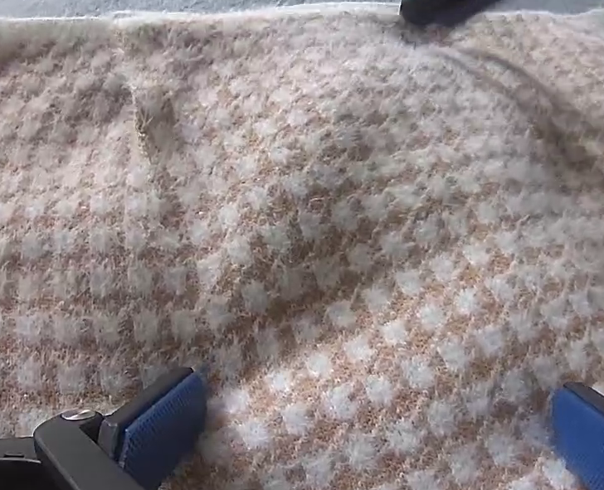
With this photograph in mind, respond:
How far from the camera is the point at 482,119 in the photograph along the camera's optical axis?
0.213 meters

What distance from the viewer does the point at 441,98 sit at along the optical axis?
0.217 metres

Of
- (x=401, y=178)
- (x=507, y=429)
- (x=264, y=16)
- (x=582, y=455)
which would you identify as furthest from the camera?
(x=264, y=16)

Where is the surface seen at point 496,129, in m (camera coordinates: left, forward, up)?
(-0.068, 0.211, 0.041)

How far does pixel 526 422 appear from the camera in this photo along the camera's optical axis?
13.9 cm

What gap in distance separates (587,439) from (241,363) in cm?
8.6

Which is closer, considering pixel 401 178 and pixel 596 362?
pixel 596 362

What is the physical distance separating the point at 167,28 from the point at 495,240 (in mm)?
152

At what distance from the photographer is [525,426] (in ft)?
0.452

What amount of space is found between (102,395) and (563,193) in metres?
0.160

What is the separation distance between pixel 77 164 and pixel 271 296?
8.1 cm

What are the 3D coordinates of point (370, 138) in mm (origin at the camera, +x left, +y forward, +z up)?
(-22, 199, 34)

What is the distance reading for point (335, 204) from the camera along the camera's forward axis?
0.183 m

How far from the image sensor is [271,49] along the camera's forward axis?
0.231m

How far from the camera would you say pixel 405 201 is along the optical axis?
186 mm

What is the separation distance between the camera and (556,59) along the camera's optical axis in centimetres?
26.3

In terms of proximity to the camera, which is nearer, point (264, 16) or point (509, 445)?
point (509, 445)

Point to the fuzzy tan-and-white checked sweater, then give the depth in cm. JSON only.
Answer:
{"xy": [335, 236], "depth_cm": 17.8}
